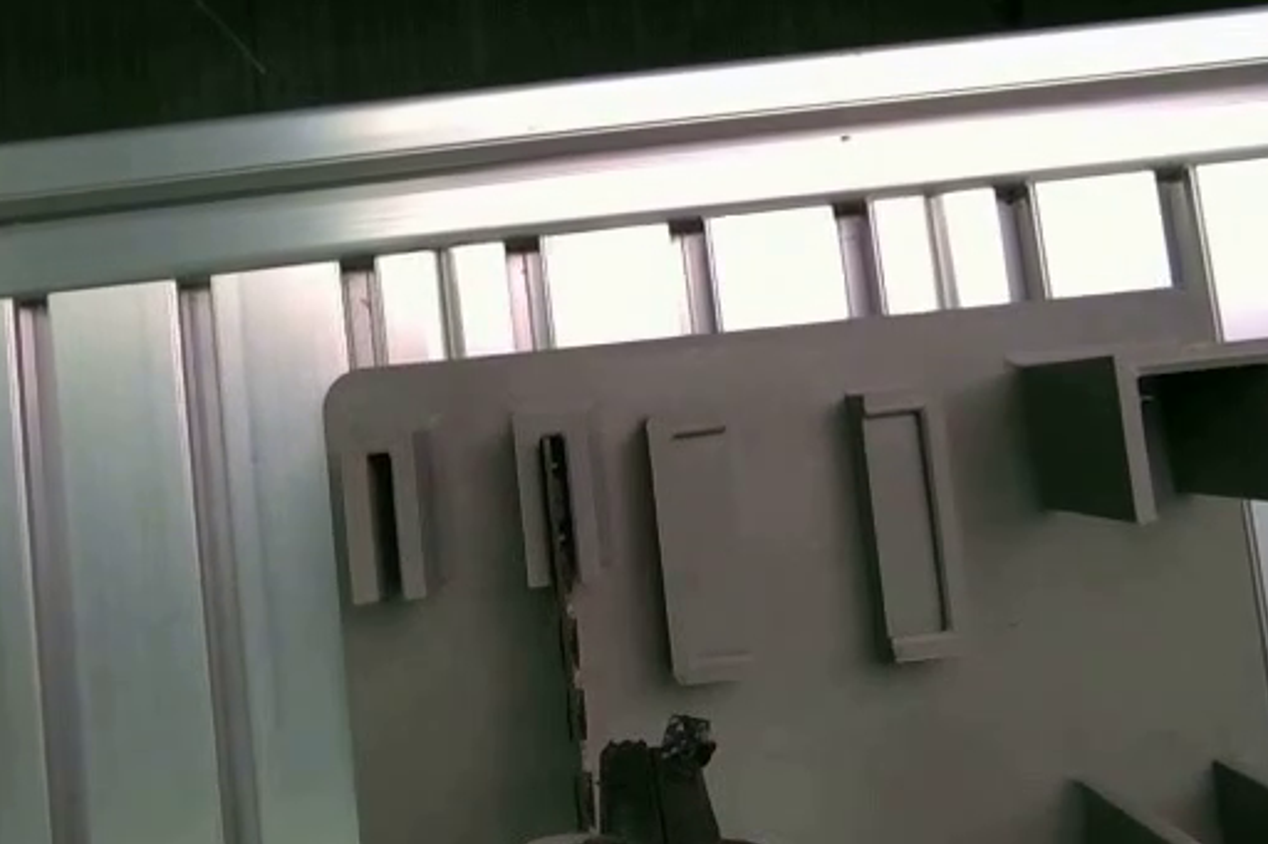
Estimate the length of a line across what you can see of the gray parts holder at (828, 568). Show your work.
Physical size ≈ 21.0 cm
Edge pixels: (345, 610), (1259, 610)
Size in the image = 1259 - 345 = 914 px
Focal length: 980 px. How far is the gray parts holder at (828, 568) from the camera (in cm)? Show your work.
Distance from the camera = focal length × physical size / size in the image = 980 × 21.0 / 914 = 22.5 cm
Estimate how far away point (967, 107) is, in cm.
23.7
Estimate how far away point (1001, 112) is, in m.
0.238
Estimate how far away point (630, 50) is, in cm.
105.3
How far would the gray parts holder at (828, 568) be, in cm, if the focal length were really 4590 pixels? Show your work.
Distance from the camera = focal length × physical size / size in the image = 4590 × 21.0 / 914 = 105.5 cm
